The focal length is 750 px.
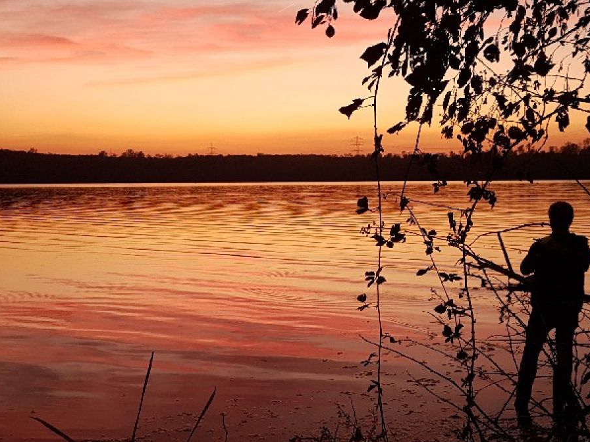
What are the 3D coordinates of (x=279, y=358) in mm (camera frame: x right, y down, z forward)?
(-255, 2310, 12790)

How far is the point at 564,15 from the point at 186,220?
4627 centimetres

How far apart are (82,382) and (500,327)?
7.62 meters

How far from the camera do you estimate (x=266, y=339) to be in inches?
561

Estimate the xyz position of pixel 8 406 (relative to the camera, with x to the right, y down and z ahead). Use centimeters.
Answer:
(-383, 248, 1031)

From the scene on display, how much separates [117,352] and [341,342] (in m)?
4.04

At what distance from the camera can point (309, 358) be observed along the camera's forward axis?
12.7 m

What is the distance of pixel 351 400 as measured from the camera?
32.9ft

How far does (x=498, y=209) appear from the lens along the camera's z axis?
49.0 meters

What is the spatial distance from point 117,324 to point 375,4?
43.0ft

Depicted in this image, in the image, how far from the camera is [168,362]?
12660mm

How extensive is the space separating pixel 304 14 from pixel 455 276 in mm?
2364

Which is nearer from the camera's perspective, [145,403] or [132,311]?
[145,403]

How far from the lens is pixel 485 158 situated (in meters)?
5.39

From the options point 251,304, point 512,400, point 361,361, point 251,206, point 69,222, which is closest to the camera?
point 512,400

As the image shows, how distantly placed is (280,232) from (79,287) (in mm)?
18266

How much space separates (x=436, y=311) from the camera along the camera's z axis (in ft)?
18.4

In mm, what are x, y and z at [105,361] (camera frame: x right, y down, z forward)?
(-3187, 2359, 12879)

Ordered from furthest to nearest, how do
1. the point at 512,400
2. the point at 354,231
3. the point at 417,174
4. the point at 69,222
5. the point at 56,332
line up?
1. the point at 69,222
2. the point at 354,231
3. the point at 56,332
4. the point at 512,400
5. the point at 417,174

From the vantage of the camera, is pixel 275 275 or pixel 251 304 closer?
pixel 251 304

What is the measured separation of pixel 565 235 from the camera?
8240 millimetres

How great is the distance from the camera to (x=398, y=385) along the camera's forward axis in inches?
424

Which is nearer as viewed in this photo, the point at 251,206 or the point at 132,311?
the point at 132,311
